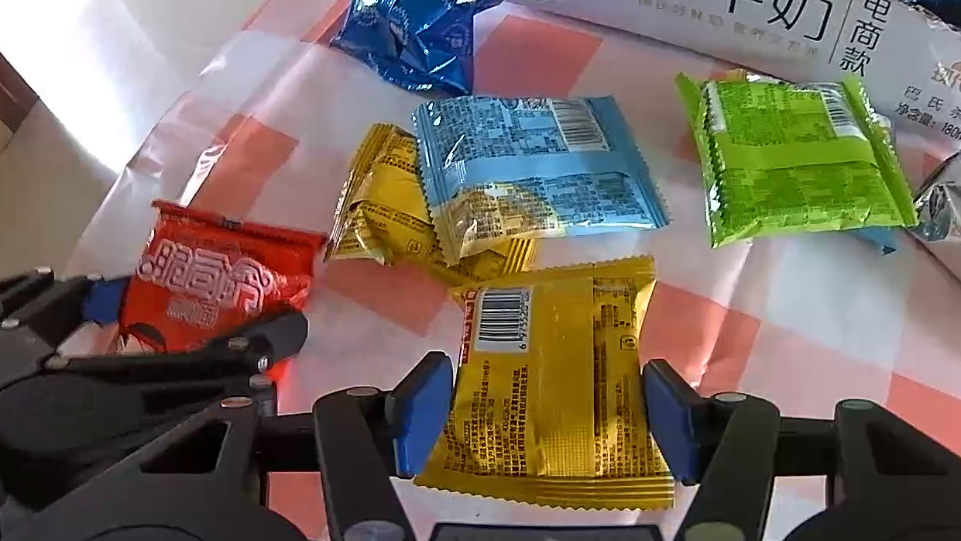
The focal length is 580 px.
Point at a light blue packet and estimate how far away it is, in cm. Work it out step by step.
Position in the image: (532, 170)
Opposite edges: (425, 185), (638, 149)
Size in the image = √((638 − 425)² + (185 − 149)²) = 216 px
Physical size ≈ 8.5 cm
Distance from the camera = focal length × physical size ÷ size in the image = 580 × 8.5 ÷ 216 = 22.8 cm
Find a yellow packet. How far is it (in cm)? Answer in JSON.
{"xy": [555, 387], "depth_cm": 13.9}
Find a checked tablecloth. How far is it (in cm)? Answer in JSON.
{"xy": [716, 324], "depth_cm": 19.6}
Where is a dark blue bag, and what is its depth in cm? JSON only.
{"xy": [423, 15], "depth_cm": 22.7}
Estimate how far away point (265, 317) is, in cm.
19.0
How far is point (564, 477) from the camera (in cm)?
12.7
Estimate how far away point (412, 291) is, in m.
0.216
